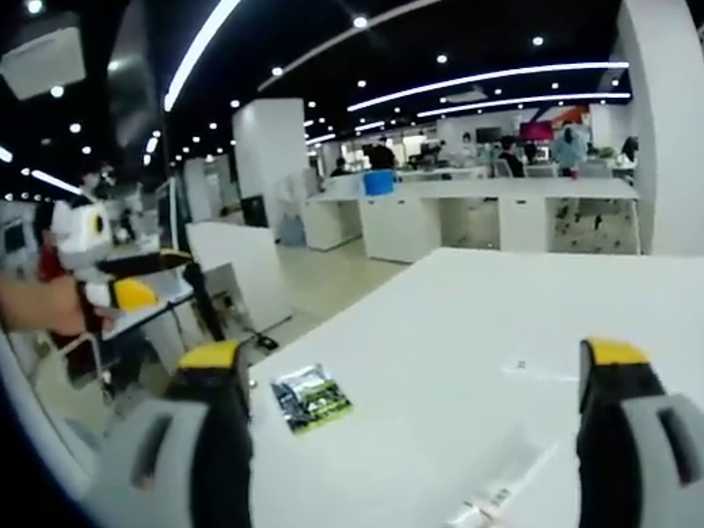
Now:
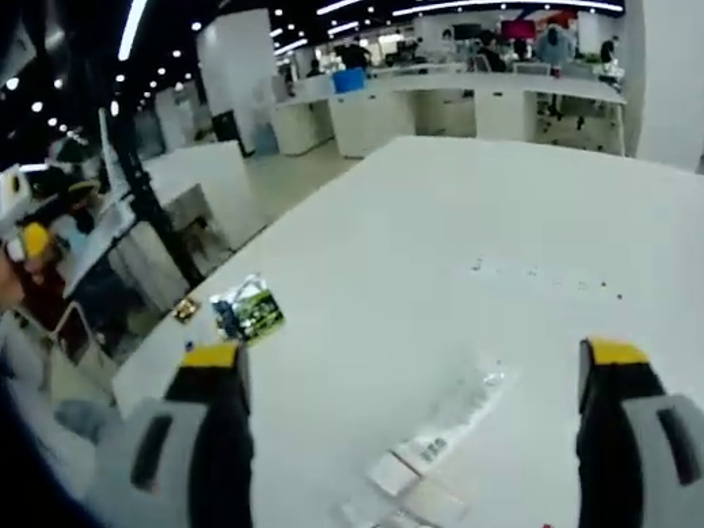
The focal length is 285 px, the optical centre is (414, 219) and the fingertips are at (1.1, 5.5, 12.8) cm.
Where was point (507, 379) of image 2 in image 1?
[552, 444]
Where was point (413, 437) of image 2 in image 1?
[482, 490]
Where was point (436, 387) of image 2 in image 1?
[488, 459]
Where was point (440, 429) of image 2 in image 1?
[504, 482]
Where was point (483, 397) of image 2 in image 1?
[535, 458]
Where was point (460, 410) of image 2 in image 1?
[518, 468]
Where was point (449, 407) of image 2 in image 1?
[509, 467]
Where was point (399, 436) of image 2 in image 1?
[467, 492]
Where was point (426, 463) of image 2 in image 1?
[495, 508]
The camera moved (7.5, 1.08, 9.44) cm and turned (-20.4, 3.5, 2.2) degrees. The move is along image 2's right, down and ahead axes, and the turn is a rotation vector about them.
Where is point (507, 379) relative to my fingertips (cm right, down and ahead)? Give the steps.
In image 1: (552, 444)
Lens distortion: too large to triangulate
Estimated depth ≈ 26.5 cm
Right of the camera ≈ 10.2 cm
Down from the camera ≈ 17.5 cm
From the fingertips = (right, down, depth) − fingertips = (10.2, 17.5, 26.5) − (1.1, 5.5, 12.8) = (9.1, 12.0, 13.7) cm
Would the fingertips close on that exact spot? no
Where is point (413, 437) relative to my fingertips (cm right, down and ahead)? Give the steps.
In image 1: (482, 490)
Lens distortion: too large to triangulate
Estimated depth ≈ 22.5 cm
Right of the camera ≈ -0.2 cm
Down from the camera ≈ 22.0 cm
From the fingertips = (right, down, depth) − fingertips = (-0.2, 22.0, 22.5) − (1.1, 5.5, 12.8) = (-1.3, 16.5, 9.7) cm
Would the fingertips close on that exact spot? no
